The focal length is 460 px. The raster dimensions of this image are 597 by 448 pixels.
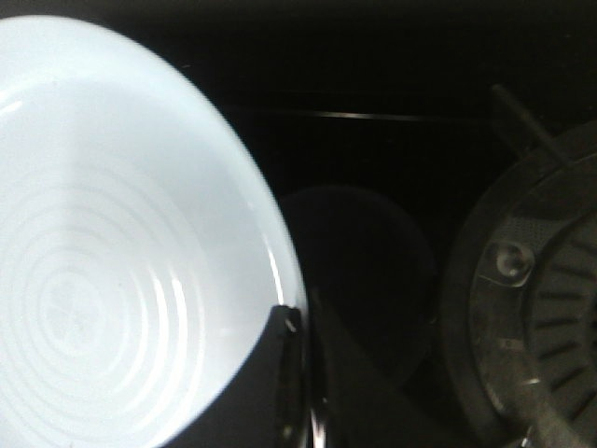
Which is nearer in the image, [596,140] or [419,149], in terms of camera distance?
[596,140]

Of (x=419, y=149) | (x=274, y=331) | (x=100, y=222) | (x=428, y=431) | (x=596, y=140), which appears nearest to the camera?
(x=428, y=431)

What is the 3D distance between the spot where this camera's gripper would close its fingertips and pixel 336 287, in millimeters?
121

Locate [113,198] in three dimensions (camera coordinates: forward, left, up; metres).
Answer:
(0.141, 0.056, 0.005)

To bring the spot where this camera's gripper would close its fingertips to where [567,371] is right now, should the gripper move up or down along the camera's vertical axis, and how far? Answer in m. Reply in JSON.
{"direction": "down", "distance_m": 0.025}

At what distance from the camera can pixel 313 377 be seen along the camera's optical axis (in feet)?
0.307

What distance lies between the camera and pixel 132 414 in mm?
141

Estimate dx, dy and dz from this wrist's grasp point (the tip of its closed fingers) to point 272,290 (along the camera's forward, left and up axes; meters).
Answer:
(0.011, 0.009, 0.010)

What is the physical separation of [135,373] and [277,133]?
0.517 ft

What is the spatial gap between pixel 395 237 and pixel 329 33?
119 mm

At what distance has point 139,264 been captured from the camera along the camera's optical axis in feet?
0.458

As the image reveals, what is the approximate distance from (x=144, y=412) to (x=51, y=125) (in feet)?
0.301

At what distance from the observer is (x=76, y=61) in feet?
0.444

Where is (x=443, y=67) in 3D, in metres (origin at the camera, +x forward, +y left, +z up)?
(0.230, -0.074, 0.072)

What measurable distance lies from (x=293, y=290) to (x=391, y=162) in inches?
5.26

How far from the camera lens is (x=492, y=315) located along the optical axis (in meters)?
0.192

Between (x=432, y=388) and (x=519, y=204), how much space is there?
92mm

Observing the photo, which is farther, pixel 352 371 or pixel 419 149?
pixel 419 149

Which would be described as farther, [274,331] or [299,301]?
[299,301]

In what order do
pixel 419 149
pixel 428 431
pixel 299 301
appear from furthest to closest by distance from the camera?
pixel 419 149 → pixel 299 301 → pixel 428 431

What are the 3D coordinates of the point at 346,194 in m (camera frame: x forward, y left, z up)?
(0.241, -0.027, 0.010)

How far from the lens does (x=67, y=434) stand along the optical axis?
0.483 ft

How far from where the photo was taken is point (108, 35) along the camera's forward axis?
0.427ft

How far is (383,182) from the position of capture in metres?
0.235

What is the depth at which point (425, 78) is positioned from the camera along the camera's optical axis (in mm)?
233

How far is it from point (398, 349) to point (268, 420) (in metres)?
0.167

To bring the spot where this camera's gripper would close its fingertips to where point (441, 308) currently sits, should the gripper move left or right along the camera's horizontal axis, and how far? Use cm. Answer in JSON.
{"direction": "right", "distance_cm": 6.1}
